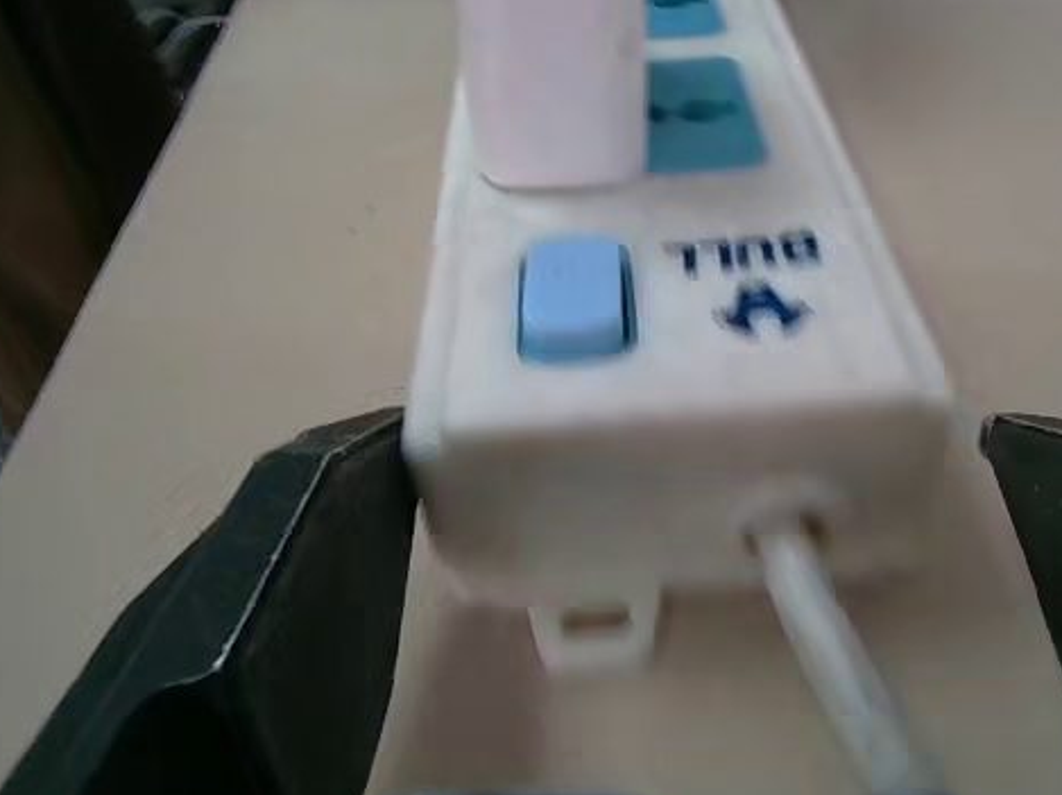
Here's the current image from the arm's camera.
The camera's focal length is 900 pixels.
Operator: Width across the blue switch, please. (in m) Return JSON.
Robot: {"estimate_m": 0.012}
